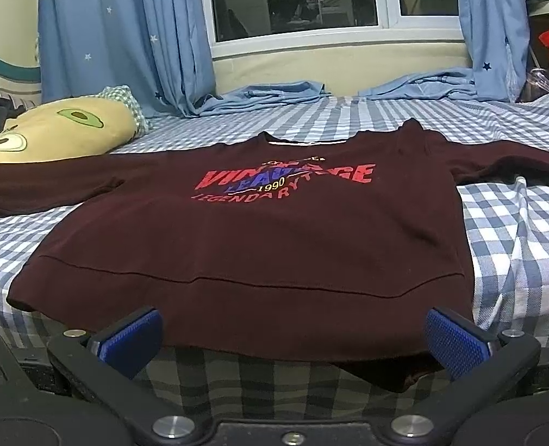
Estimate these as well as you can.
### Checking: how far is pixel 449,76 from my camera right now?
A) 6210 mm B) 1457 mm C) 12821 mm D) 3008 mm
B

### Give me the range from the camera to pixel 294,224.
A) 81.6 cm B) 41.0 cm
B

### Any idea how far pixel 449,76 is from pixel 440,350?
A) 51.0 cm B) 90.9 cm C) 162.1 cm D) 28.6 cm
C

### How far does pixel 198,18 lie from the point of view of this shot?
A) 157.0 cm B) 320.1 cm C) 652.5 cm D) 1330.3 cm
A

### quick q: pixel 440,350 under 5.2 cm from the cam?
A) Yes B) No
B

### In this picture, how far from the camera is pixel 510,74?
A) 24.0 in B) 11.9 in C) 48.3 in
C

